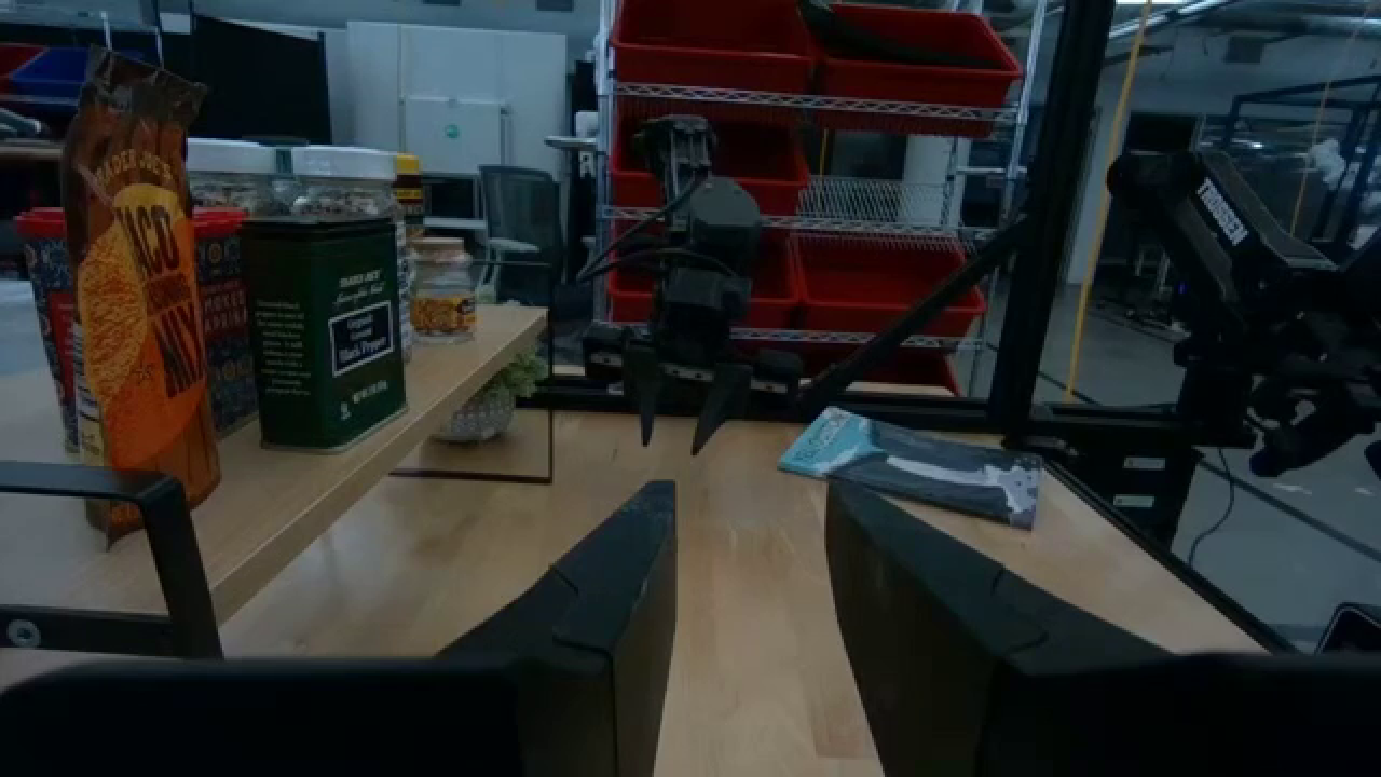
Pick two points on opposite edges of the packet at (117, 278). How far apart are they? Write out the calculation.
True size ~ 3.1 cm
Opposite edges: (74, 280), (194, 275)
Apparent size = sqrt((194 - 74)**2 + (280 - 275)**2) = 120 px
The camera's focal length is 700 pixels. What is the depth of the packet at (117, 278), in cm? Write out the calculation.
Distance from the camera = focal length * true size / apparent size = 700 * 3.1 / 120 = 18.1 cm
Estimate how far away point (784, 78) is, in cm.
166.2
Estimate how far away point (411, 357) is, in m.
0.373
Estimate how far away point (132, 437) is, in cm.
18.5
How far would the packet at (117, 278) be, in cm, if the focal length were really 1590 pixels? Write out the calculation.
Distance from the camera = focal length * true size / apparent size = 1590 * 3.1 / 120 = 41.1 cm
